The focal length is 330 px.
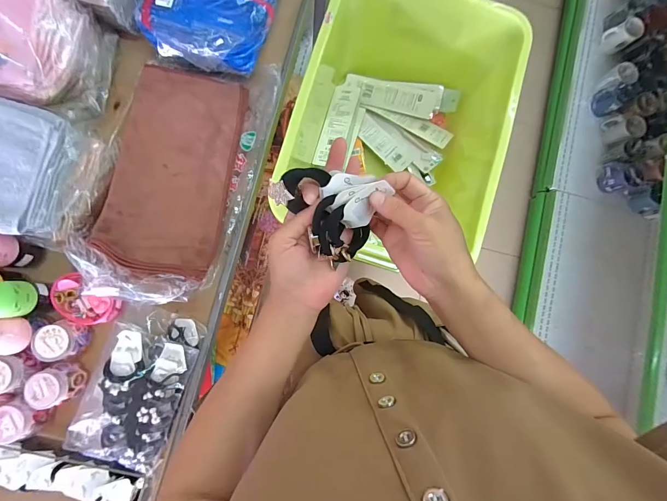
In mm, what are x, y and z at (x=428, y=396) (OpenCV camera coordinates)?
(67, 103, 234)

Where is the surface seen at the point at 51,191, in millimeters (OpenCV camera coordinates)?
(-424, -88, 496)

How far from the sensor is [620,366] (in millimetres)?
1188

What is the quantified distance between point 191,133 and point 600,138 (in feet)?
4.75

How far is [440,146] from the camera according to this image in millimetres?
826

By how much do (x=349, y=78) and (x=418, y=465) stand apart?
89.4cm

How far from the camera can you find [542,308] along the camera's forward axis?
47.74 inches

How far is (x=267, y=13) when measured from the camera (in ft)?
1.79

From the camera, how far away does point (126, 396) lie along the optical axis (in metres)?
0.49

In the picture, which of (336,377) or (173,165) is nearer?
(336,377)

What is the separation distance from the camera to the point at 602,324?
1.24 metres

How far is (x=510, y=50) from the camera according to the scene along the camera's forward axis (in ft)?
2.13

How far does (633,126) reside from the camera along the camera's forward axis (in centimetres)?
119.4

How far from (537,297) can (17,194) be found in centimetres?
144.9

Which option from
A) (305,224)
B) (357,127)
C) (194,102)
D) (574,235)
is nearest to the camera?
(305,224)

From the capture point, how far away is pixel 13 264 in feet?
1.67

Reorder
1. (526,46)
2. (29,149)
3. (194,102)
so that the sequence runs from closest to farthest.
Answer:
(29,149) → (194,102) → (526,46)

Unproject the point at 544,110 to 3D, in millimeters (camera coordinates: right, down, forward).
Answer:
(928, -616, 1451)

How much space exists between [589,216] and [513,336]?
125.5 centimetres

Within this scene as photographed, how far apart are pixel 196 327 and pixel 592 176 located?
1.46 m

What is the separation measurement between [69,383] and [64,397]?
2.0cm
